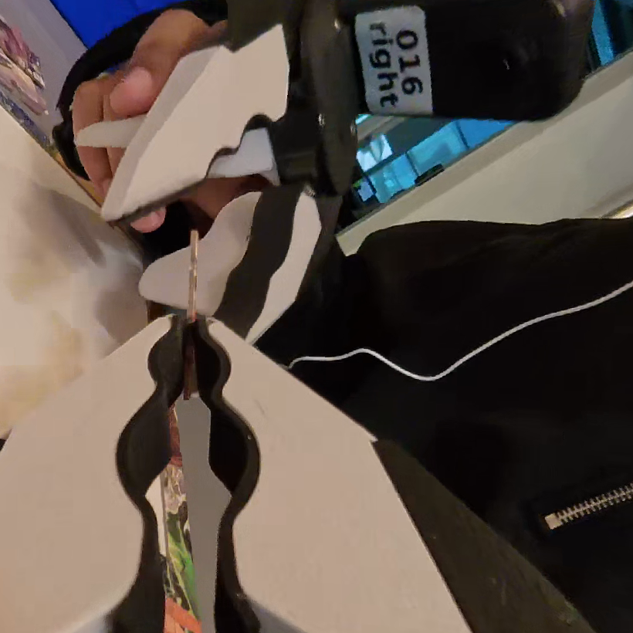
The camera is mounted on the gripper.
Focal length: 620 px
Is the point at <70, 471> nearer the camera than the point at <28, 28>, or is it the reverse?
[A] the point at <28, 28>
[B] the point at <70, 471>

[B]

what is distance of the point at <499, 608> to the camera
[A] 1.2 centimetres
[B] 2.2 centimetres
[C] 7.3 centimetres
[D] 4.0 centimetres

[C]

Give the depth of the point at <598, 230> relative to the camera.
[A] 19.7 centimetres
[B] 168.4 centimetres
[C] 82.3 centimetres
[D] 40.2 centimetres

[D]

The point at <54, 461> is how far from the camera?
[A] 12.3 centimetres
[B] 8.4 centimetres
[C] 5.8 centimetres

[B]

